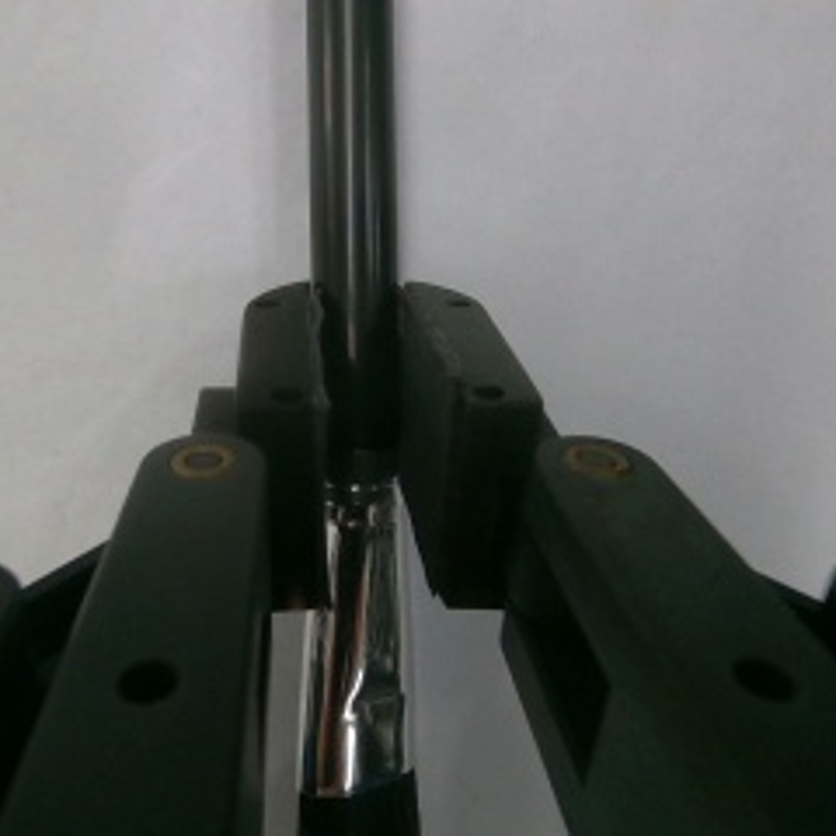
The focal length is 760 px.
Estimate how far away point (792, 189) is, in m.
0.117
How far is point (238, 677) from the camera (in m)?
0.055
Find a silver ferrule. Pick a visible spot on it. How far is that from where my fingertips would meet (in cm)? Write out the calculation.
Where the fingertips would meet: pixel (347, 385), depth ~ 10.8 cm
Silver ferrule: pixel (357, 698), depth ~ 9.8 cm
Ahead = object depth - fingertip depth = 9.8 - 10.8 = -1.0 cm
Right of the fingertips ~ 0.1 cm
Down from the fingertips ~ 4.1 cm
Distance = sqrt(ahead**2 + right**2 + down**2) = sqrt((-1.0)**2 + 0.1**2 + 4.1**2) = 4.2 cm
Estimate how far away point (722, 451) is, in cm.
11.5
